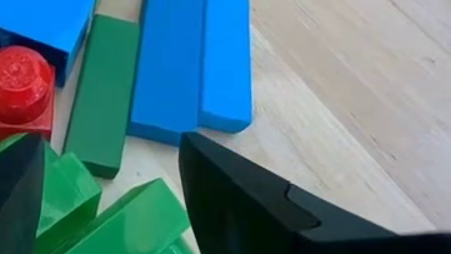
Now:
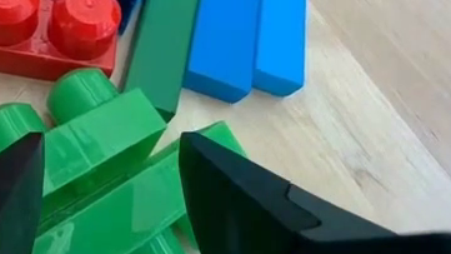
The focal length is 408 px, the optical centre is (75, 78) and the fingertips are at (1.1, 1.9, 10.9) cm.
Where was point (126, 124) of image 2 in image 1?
[67, 188]
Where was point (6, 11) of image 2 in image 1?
out of view
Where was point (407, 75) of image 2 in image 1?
[359, 95]
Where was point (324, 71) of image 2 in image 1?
[275, 102]
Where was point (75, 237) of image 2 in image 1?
out of view
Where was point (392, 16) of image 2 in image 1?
[340, 35]
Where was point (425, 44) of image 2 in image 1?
[375, 60]
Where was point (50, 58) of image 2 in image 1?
out of view
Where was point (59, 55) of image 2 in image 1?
out of view
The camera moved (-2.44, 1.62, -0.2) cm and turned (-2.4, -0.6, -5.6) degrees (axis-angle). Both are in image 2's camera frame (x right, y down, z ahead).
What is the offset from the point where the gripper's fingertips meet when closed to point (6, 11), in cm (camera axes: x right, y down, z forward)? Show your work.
In image 1: out of view, so can't triangulate
Estimated depth ≈ 14.7 cm
Right of the camera = (x - centre x) × depth / focal length = (6 - 75) × 14.7 / 408 = -2.5 cm
Down from the camera = (y - centre y) × depth / focal length = (11 - 78) × 14.7 / 408 = -2.4 cm
From the fingertips = (right, down, depth) - fingertips = (-2.5, -2.4, 14.7) - (1.1, 1.9, 10.9) = (-3.6, -4.3, 3.8) cm
Between the fingers? no
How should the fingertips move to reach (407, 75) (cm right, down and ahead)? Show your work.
In image 1: (359, 95)
Lens distortion: small
Without the rotation = (359, 95) rotated by (2.4, 0.6, 5.6) degrees = (363, 106)
Disparity in x = 363 - 407 = -44 px
Pixels from centre = 363 - 75 = 288 px
Depth = (focal length × move right - pixels from centre × move ahead) / disparity = (408 × (-2.44) - 288 × (-0.2)) / (-44) = (-995.52 - (-57.6)) / (-44) = -937.92 / (-44) = 21.3 cm
Right of the camera ≈ 17.6 cm
Down from the camera ≈ -0.2 cm
From the fingertips = (right, down, depth) - fingertips = (17.6, -0.2, 21.3) - (1.1, 1.9, 10.9) = (16.5, -2.1, 10.4) cm
Between the fingers? no
